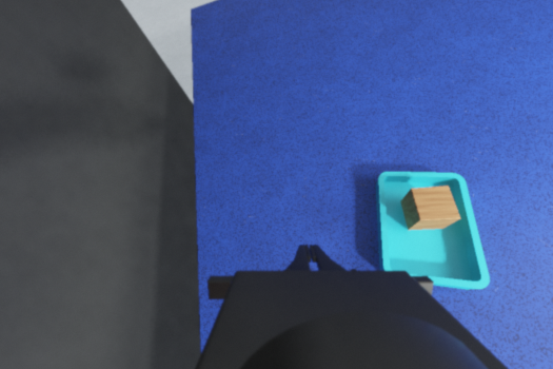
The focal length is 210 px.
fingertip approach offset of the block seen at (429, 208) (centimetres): 9
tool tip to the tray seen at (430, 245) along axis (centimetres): 10
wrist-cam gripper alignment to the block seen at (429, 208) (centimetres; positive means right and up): 15, 1
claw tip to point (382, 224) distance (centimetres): 16
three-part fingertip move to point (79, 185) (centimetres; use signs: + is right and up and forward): -38, 2, 21
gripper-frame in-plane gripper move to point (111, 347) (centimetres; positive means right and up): -30, -24
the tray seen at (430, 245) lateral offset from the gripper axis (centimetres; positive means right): 17
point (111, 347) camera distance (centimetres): 34
